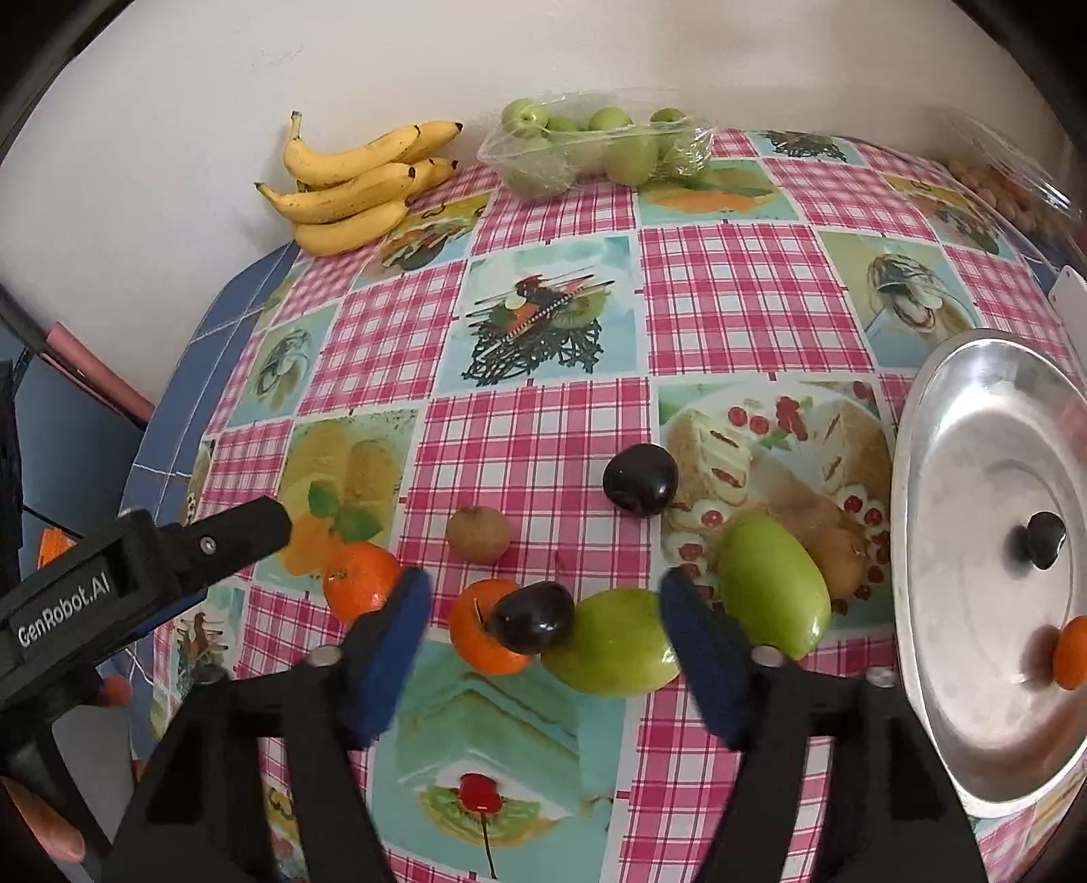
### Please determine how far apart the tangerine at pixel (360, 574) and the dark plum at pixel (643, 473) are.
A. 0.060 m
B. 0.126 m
B

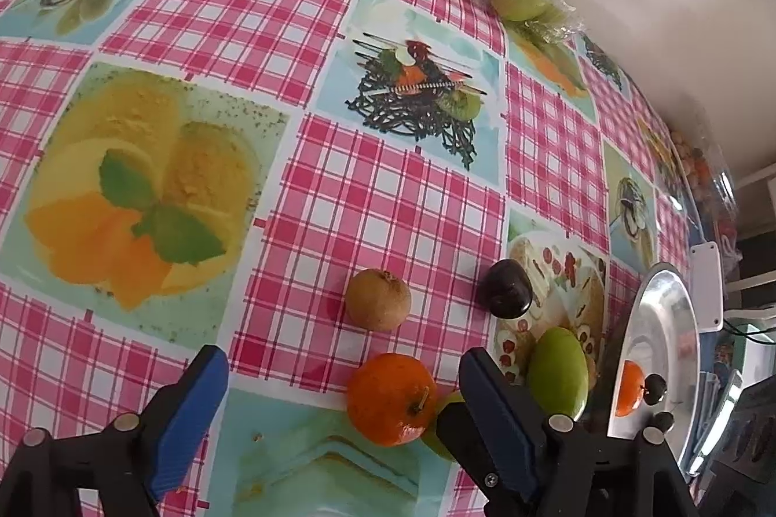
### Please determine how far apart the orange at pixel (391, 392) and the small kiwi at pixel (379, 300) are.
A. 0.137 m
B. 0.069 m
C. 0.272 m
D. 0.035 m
D

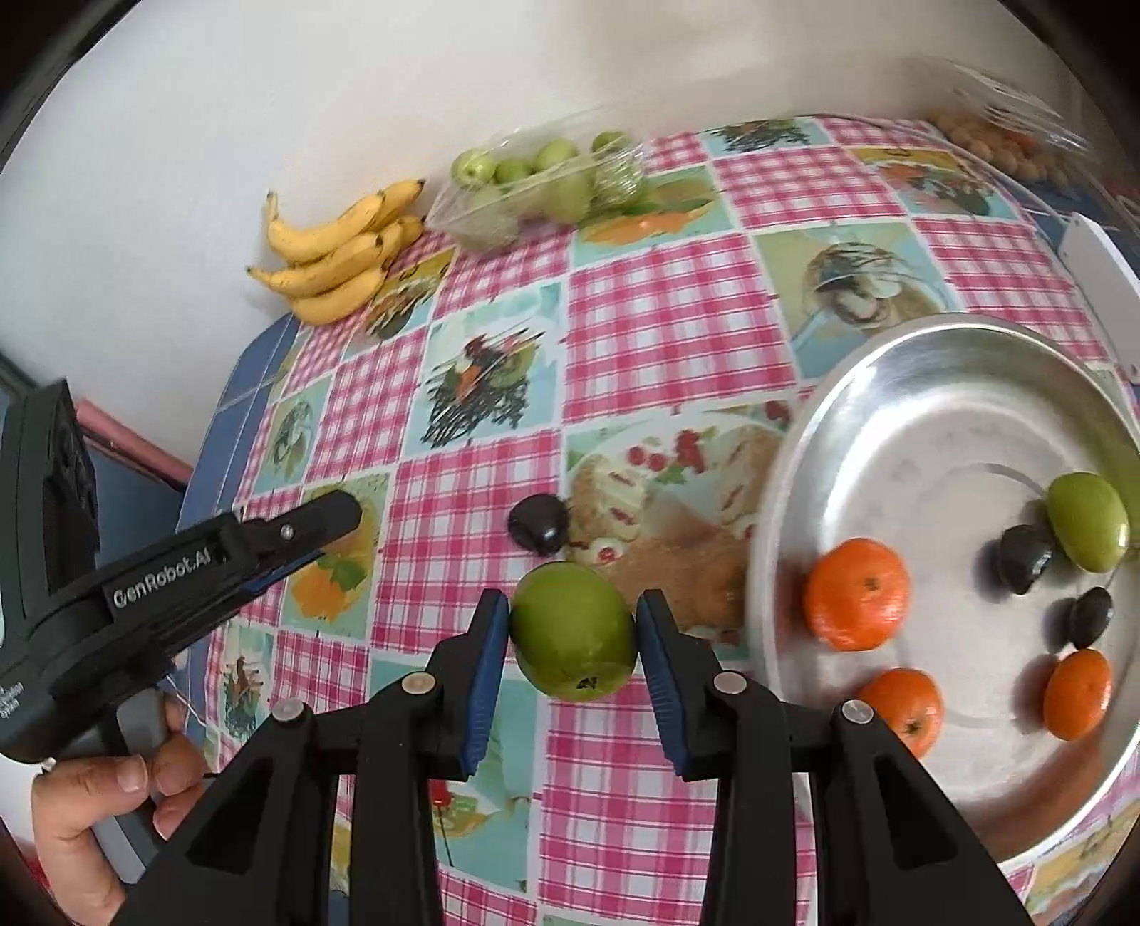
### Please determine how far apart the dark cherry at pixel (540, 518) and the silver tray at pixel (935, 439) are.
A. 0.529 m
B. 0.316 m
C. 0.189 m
C

